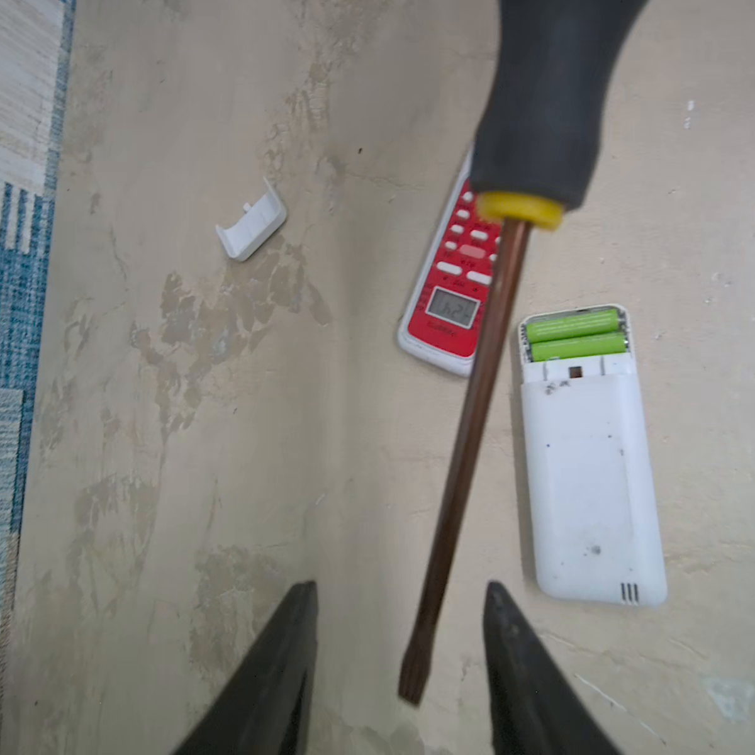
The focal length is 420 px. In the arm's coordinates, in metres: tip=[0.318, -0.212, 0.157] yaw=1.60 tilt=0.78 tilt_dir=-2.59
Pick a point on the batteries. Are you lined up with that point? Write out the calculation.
Batteries: at (574, 334)
Where the gripper would land if lowered straight down: (512, 517)
Offset right in the image ≈ 0.038 m
Offset up in the image ≈ 0.086 m
Image right, in the arm's axes = (cos(yaw), sin(yaw)) = (cos(1.60), sin(1.60)) = (-0.029, 1.000)
Image up, in the arm's axes = (-sin(yaw), cos(yaw)) = (-1.000, -0.029)
Move = offset right * image right + offset up * image up = 0.038 * (-0.029, 1.000) + 0.086 * (-1.000, -0.029) = (-0.087, 0.036) m
Goal = tip + move = (0.318, -0.212) + (-0.087, 0.036) = (0.231, -0.176) m
Length of the move = sqrt((-0.087)^2 + 0.036^2) = 0.094 m
Lined up (within 0.02 m)? 0.094 >= 0.02, so no
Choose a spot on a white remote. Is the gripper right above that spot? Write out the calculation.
White remote: at (589, 484)
Where the gripper would land if lowered straight down: (512, 517)
Offset right in the image ≈ 0.040 m
Offset up in the image ≈ 0.018 m
Image right, in the arm's axes = (cos(yaw), sin(yaw)) = (cos(1.60), sin(1.60)) = (-0.029, 1.000)
Image up, in the arm's axes = (-sin(yaw), cos(yaw)) = (-1.000, -0.029)
Move = offset right * image right + offset up * image up = 0.040 * (-0.029, 1.000) + 0.018 * (-1.000, -0.029) = (-0.019, 0.039) m
Goal = tip + move = (0.318, -0.212) + (-0.019, 0.039) = (0.299, -0.173) m
Length of the move = sqrt((-0.019)^2 + 0.039^2) = 0.043 m
Lined up (within 0.02 m)? 0.043 >= 0.02, so no
